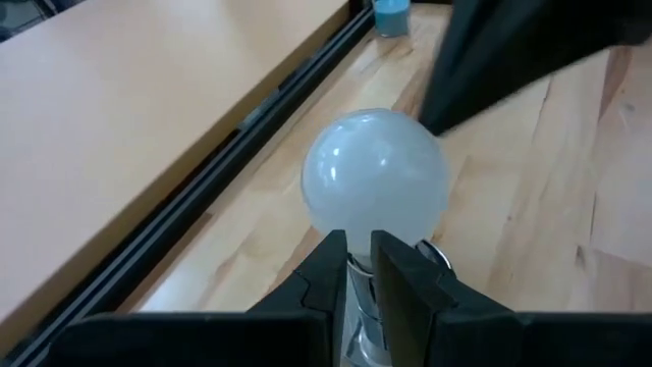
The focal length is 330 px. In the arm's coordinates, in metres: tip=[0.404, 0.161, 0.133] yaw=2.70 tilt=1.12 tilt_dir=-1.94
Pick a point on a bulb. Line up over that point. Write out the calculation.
Bulb: at (374, 174)
Where the gripper would land: (378, 354)
Error right in the picture: about 0.008 m
Error up in the picture: about 0.023 m
Picture right, in the arm's axes = (cos(yaw), sin(yaw)) = (cos(2.70), sin(2.70)) = (-0.904, 0.427)
Picture up, in the arm's axes = (-sin(yaw), cos(yaw)) = (-0.427, -0.904)
Move = error right * picture right + error up * picture up = 0.008 * (-0.904, 0.427) + 0.023 * (-0.427, -0.904) = (-0.017, -0.017) m
Target = tip + move = (0.404, 0.161) + (-0.017, -0.017) = (0.387, 0.144) m
Distance to move = sqrt((-0.017)^2 + (-0.017)^2) = 0.024 m
Lined up before the move (within 0.02 m)? 0.024 >= 0.02, so no
